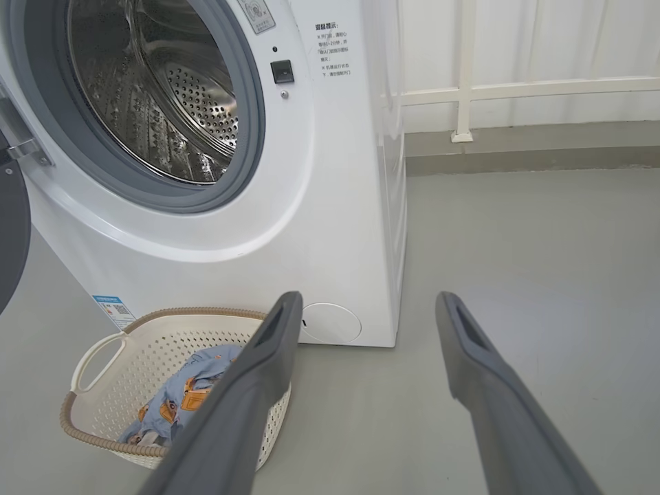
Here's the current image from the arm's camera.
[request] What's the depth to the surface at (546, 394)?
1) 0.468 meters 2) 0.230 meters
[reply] 1) 0.468 meters
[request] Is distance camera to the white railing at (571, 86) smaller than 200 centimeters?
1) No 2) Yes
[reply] 2) Yes
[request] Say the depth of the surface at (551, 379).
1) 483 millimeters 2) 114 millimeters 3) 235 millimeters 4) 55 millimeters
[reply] 1) 483 millimeters
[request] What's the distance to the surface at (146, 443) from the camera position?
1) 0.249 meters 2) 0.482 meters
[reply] 2) 0.482 meters
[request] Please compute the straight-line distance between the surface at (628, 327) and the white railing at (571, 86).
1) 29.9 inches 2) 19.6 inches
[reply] 1) 29.9 inches
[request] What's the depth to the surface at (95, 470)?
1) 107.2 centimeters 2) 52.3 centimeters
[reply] 2) 52.3 centimeters
